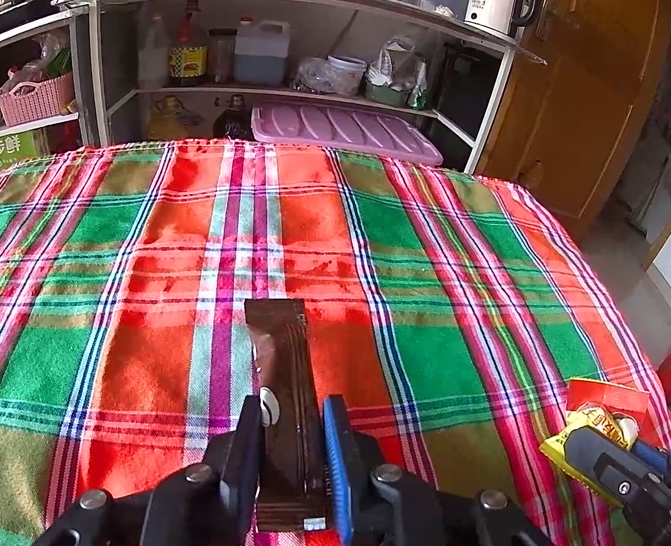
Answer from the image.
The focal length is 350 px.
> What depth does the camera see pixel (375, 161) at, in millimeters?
300 mm
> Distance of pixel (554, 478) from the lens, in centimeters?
12.3 cm
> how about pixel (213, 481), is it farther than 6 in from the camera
no
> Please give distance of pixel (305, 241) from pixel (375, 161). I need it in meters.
0.137 m
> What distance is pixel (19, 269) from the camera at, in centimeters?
14.4 cm
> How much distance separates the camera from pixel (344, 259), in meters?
0.199 m
